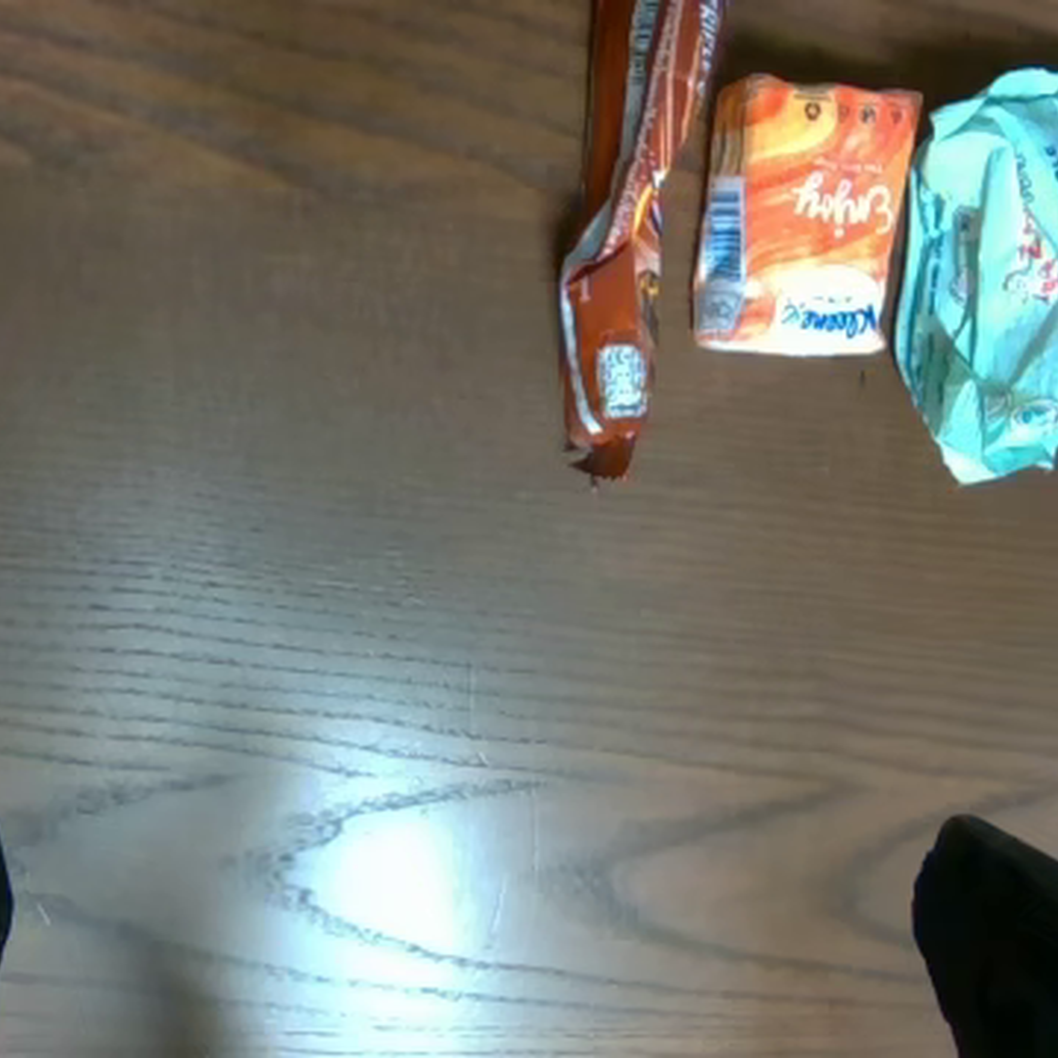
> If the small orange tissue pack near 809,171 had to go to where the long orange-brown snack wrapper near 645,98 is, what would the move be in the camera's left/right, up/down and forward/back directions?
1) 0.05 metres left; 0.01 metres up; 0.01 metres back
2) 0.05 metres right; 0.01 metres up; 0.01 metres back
1) 0.05 metres left; 0.01 metres up; 0.01 metres back
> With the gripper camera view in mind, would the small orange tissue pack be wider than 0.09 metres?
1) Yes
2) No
2) No
